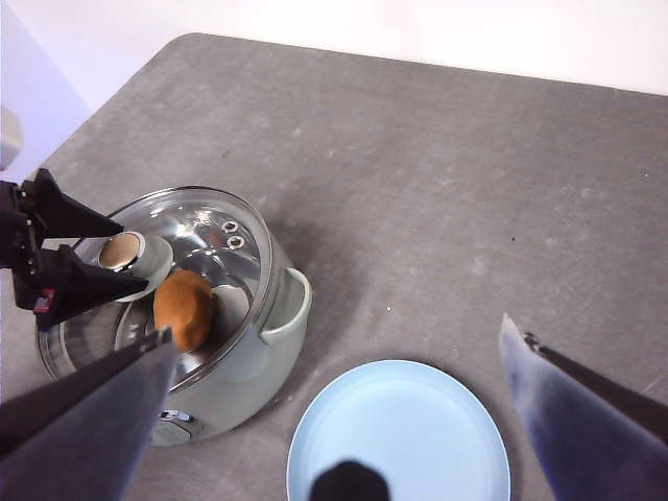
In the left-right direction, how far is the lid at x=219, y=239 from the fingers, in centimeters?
13.7 cm to the left
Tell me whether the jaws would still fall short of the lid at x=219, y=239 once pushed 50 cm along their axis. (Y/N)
N
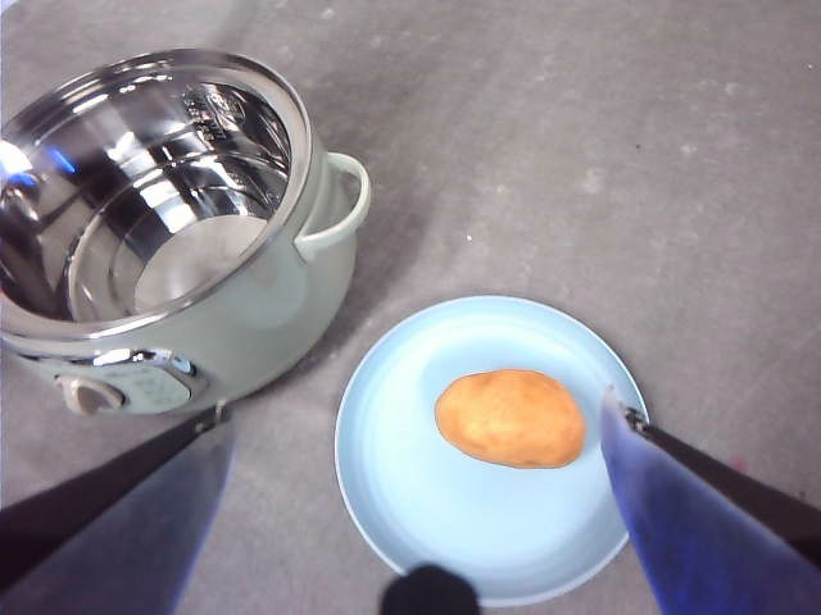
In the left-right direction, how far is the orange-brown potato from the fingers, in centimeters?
5.2 cm to the right
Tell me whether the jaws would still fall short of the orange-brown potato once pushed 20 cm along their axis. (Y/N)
N
